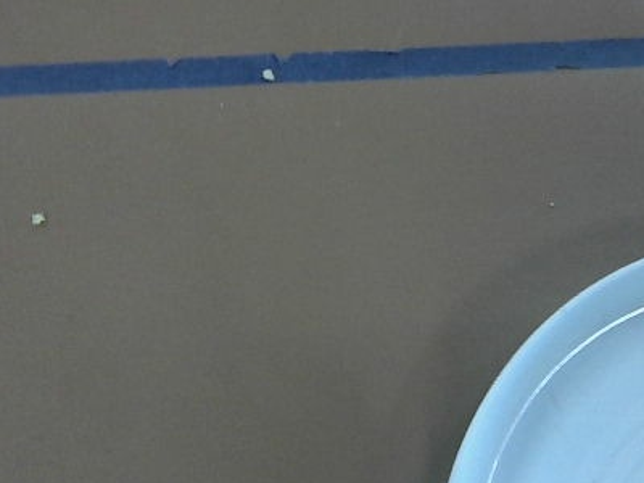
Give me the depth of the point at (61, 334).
Close to 23.3 centimeters.
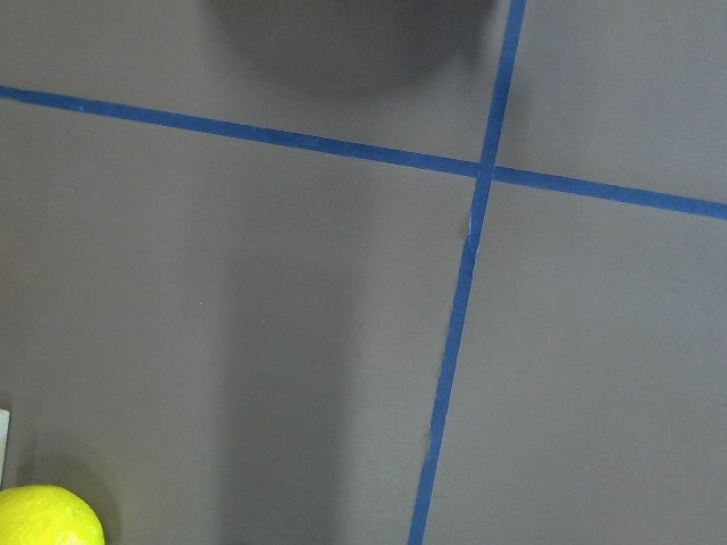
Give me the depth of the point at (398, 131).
Close to 36.0 centimeters.
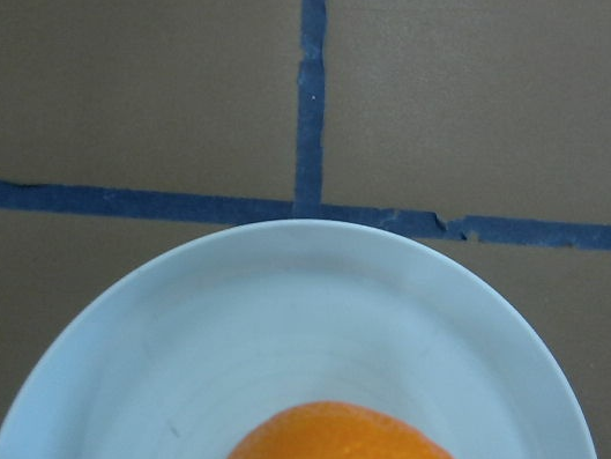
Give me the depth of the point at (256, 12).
Close to 19.7 centimeters.
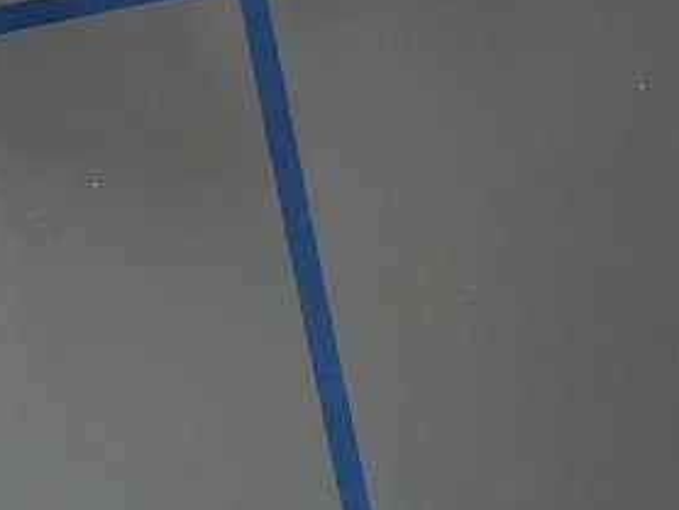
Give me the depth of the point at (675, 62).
Close to 41.2 centimeters.
